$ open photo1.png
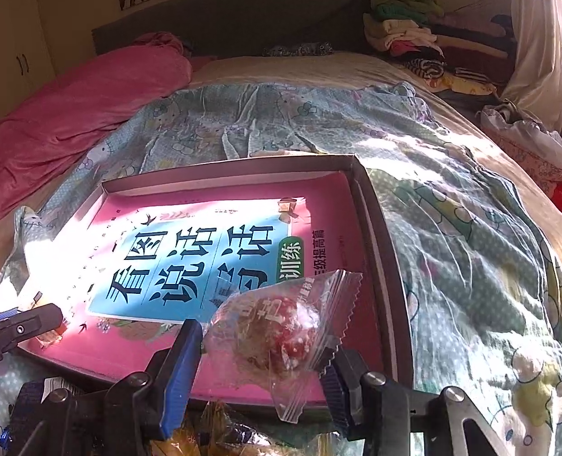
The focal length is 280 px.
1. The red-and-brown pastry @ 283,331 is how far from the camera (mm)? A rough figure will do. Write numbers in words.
eighty-nine millimetres
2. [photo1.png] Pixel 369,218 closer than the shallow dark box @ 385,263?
no
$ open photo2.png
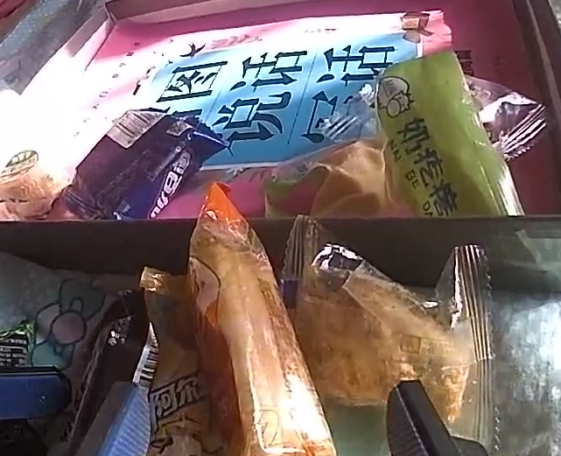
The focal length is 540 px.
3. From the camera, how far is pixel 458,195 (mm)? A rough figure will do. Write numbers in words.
one hundred sixty-eight millimetres
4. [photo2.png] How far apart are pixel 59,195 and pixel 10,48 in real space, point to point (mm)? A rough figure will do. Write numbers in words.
two hundred eighty-two millimetres
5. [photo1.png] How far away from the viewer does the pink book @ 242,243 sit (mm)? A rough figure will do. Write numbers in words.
two hundred twenty-six millimetres
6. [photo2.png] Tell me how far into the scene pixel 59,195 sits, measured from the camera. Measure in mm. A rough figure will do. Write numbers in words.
two hundred sixty-six millimetres
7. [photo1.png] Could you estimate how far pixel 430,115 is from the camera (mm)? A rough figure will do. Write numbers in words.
four hundred seventy-three millimetres
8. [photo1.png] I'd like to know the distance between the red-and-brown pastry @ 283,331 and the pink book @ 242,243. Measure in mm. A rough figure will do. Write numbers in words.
one hundred forty-two millimetres
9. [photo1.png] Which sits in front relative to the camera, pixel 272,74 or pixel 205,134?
pixel 205,134
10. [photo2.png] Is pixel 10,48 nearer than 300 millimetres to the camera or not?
no
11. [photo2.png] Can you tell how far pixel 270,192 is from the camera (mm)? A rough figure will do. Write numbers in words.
one hundred ninety-eight millimetres
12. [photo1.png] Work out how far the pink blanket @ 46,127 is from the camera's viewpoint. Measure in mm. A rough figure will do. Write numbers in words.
four hundred fifty-eight millimetres
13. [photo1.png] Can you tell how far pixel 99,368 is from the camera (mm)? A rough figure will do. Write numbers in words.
one hundred forty-five millimetres
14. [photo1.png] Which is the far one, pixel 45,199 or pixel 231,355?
pixel 45,199
